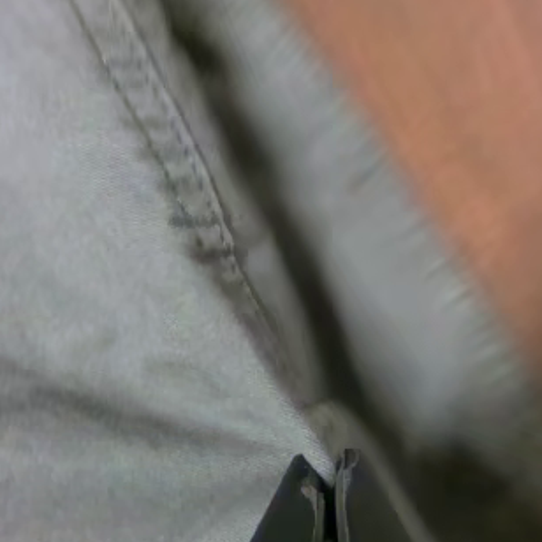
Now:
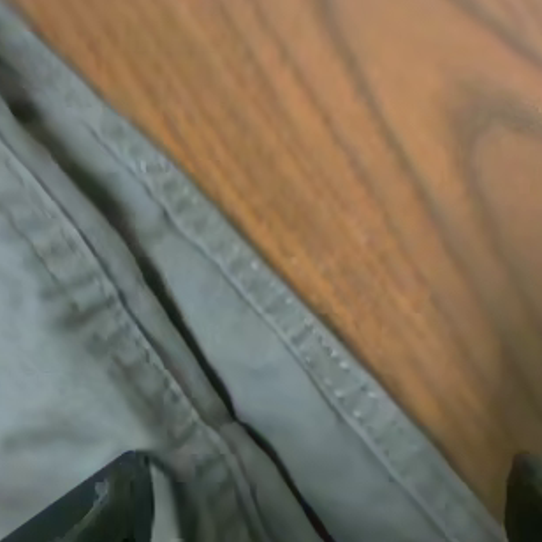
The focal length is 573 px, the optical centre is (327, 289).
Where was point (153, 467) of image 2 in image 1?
on the gripper
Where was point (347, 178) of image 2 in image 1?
[514, 145]
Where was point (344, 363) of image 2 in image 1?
moved
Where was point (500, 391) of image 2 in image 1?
out of view
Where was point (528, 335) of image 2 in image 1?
out of view
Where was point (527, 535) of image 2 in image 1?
on the gripper
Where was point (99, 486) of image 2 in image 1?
on the gripper
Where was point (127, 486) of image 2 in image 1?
on the gripper
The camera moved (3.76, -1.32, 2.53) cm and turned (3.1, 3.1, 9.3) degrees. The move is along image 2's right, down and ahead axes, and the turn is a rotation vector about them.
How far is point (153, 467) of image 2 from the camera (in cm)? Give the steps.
Same point in image 1: it moves with the camera, so can't triangulate
Depth by eye ≈ 12.2 cm
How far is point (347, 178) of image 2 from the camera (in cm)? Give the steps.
Same point in image 1: (514, 145)
Lens distortion: small
Without the rotation = (514, 145) rotated by (-3.1, -3.1, -9.3) degrees = (456, 154)
Shift in x = 456 - 347 = 109 px
Pixels from centre = 456 - 327 = 129 px
Depth = (focal length × move right - pixels from centre × move ahead) / shift = (573 × 3.76 - 129 × 2.53) / 109 = (2154.48 - 326.37) / 109 = 1828.11 / 109 = 16.8 cm
